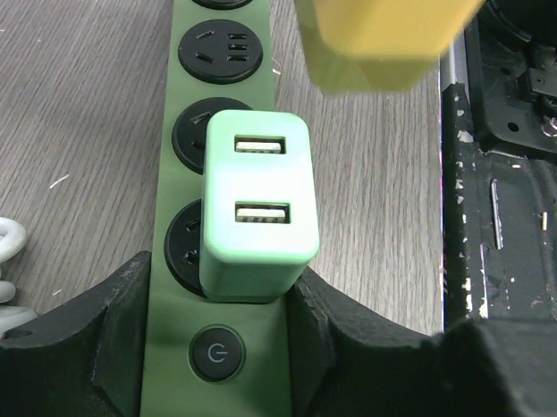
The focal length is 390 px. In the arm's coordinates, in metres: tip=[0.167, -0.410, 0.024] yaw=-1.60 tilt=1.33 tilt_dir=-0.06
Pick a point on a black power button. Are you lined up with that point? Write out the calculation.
Black power button: pixel (217, 347)
Where the gripper would land if lowered vertically: (214, 263)
Error right in the image ≈ -0.002 m
Error up in the image ≈ -0.035 m
Image right, in the arm's axes = (cos(yaw), sin(yaw)) = (cos(-1.60), sin(-1.60)) = (-0.029, -1.000)
Image up, in the arm's axes = (-sin(yaw), cos(yaw)) = (1.000, -0.029)
Move = error right * image right + error up * image up = -0.002 * (-0.029, -1.000) + (-0.035) * (1.000, -0.029) = (-0.035, 0.003) m
New position = tip + move = (0.167, -0.410) + (-0.035, 0.003) = (0.132, -0.407) m
Length of the move = sqrt((-0.035)^2 + 0.003^2) = 0.035 m
Lined up (within 0.02 m)? 0.035 >= 0.02, so no
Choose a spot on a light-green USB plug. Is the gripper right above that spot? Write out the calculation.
Light-green USB plug: pixel (259, 228)
Where the gripper would land if lowered vertically: (214, 263)
Error right in the image ≈ 0.003 m
Error up in the image ≈ -0.015 m, ignoring height (the point only appears above the landing spot because of the viewpoint)
Image right, in the arm's axes = (cos(yaw), sin(yaw)) = (cos(-1.60), sin(-1.60)) = (-0.029, -1.000)
Image up, in the arm's axes = (-sin(yaw), cos(yaw)) = (1.000, -0.029)
Move = error right * image right + error up * image up = 0.003 * (-0.029, -1.000) + (-0.015) * (1.000, -0.029) = (-0.015, -0.003) m
New position = tip + move = (0.167, -0.410) + (-0.015, -0.003) = (0.152, -0.413) m
Length of the move = sqrt((-0.015)^2 + (-0.003)^2) = 0.015 m
Lined up (within 0.02 m)? 0.015 < 0.02, so yes
